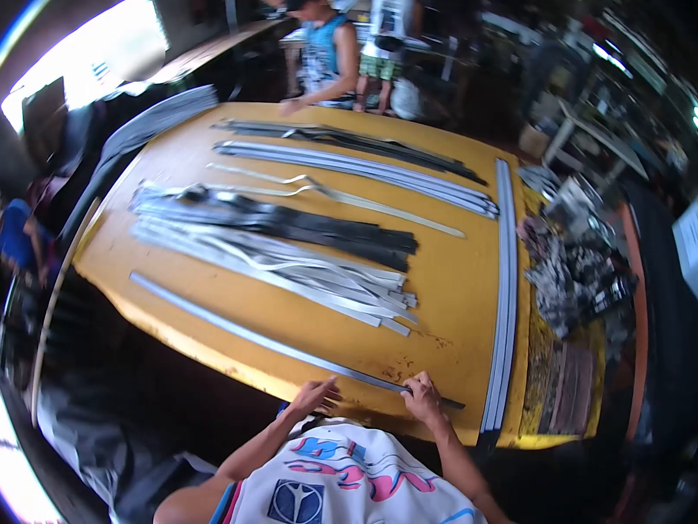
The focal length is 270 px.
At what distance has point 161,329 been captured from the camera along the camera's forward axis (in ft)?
2.286

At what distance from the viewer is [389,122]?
3.565 feet

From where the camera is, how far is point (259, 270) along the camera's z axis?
2.446 feet

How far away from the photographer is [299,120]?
1.077 m

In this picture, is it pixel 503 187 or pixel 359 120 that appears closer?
pixel 503 187

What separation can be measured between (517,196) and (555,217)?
196 mm

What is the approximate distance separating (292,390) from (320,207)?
0.551m

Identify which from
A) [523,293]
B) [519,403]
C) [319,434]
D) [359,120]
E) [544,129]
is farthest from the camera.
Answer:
[544,129]

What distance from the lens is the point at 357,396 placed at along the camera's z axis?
2.001 feet

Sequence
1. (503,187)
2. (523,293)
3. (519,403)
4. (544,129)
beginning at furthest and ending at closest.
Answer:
(544,129)
(503,187)
(523,293)
(519,403)

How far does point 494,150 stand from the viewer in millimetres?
1039

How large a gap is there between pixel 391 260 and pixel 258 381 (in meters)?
0.514

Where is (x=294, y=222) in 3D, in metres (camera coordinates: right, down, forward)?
(-0.173, -0.127, 0.831)

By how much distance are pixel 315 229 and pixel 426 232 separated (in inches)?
13.80

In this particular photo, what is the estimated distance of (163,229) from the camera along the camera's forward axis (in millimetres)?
827

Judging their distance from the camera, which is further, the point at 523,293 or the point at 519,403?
the point at 523,293

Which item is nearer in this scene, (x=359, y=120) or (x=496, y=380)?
(x=496, y=380)

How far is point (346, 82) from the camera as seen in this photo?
1.004 meters

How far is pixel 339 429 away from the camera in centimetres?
44.7

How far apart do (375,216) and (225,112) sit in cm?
106.3

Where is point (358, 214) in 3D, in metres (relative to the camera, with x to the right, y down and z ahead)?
(0.029, -0.148, 0.837)

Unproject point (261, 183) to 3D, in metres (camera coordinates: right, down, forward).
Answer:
(-0.317, -0.290, 0.915)

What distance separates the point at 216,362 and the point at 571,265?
114.7 centimetres
